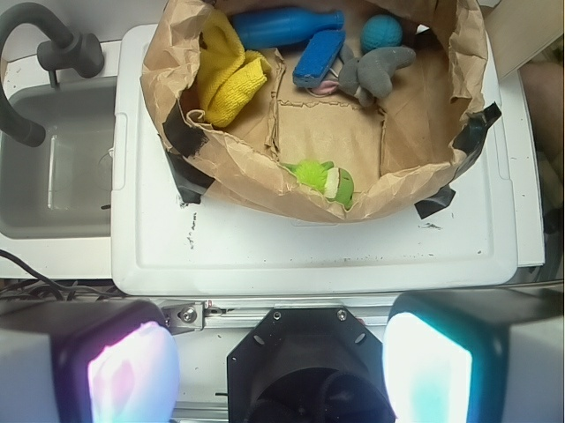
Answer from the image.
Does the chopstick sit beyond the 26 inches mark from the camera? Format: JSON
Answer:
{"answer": null}
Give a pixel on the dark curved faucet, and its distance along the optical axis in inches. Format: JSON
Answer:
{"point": [74, 55], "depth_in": 11.4}
